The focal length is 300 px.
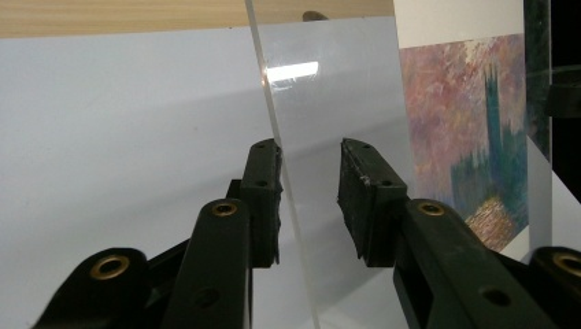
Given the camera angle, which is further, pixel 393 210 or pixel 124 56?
pixel 124 56

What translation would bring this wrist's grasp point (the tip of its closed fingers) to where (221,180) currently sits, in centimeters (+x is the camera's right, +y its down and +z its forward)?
(-6.1, 1.7, 13.3)

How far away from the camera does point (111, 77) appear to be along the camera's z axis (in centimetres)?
24.1

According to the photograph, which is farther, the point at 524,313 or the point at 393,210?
the point at 393,210

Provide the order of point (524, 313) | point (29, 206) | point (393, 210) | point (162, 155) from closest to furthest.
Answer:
point (524, 313), point (393, 210), point (29, 206), point (162, 155)

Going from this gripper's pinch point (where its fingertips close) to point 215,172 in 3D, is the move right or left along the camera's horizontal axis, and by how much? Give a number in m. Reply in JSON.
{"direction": "left", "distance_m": 0.066}

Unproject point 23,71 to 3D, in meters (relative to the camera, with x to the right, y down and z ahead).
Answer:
(-0.195, -0.068, 0.216)

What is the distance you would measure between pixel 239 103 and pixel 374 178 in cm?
21.5

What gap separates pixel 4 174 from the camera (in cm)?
18.7

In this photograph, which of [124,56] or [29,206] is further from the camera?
[124,56]

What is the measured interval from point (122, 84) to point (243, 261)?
240 mm

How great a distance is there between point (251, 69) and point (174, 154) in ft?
0.401

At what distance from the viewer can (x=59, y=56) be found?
23.1 cm

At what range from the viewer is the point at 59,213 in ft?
0.622

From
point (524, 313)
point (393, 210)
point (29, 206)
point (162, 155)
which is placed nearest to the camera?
point (524, 313)

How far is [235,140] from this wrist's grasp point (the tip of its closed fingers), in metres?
0.162

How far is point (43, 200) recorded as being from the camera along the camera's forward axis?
0.189 m

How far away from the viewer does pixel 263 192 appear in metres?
0.081

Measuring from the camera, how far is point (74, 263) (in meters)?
0.182

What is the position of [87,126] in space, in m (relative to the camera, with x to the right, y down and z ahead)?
(-0.151, -0.028, 0.218)

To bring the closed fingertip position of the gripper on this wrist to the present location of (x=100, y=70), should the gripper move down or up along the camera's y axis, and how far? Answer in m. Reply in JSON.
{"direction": "up", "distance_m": 0.072}

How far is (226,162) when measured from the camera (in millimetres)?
249

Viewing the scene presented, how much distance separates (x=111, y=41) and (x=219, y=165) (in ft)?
0.469

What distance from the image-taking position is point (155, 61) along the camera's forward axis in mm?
263

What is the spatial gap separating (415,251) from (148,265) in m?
0.059

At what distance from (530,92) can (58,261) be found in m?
0.329

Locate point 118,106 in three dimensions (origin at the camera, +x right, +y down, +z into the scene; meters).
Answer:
(-0.136, -0.046, 0.234)
